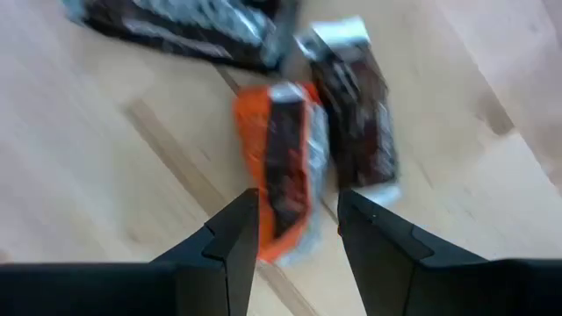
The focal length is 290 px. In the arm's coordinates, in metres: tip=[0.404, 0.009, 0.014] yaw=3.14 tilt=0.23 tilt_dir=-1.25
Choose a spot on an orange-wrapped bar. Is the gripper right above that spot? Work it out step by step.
Orange-wrapped bar: pixel (283, 183)
Going straight down, the gripper lands at: (307, 205)
Error right in the image ≈ -0.009 m
Error up in the image ≈ 0.008 m
Image right, in the arm's axes = (cos(yaw), sin(yaw)) = (cos(3.14), sin(3.14)) = (-1.000, 0.002)
Image up, in the arm's axes = (-sin(yaw), cos(yaw)) = (-0.002, -1.000)
Move = error right * image right + error up * image up = -0.009 * (-1.000, 0.002) + 0.008 * (-0.002, -1.000) = (0.009, -0.008) m
Goal = tip + move = (0.404, 0.009) + (0.009, -0.008) = (0.413, 0.001) m
Length of the move = sqrt(0.009^2 + (-0.008)^2) = 0.012 m
Lined up (within 0.02 m)? 0.012 < 0.02, so yes
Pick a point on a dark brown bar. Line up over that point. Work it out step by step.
Dark brown bar: pixel (355, 123)
Going straight down, the gripper lands at: (307, 205)
Error right in the image ≈ 0.018 m
Error up in the image ≈ 0.030 m
Image right, in the arm's axes = (cos(yaw), sin(yaw)) = (cos(3.14), sin(3.14)) = (-1.000, 0.002)
Image up, in the arm's axes = (-sin(yaw), cos(yaw)) = (-0.002, -1.000)
Move = error right * image right + error up * image up = 0.018 * (-1.000, 0.002) + 0.030 * (-0.002, -1.000) = (-0.018, -0.030) m
Goal = tip + move = (0.404, 0.009) + (-0.018, -0.030) = (0.386, -0.021) m
Length of the move = sqrt((-0.018)^2 + (-0.030)^2) = 0.035 m
Lined up to begin with (within 0.02 m)? 0.035 >= 0.02, so no
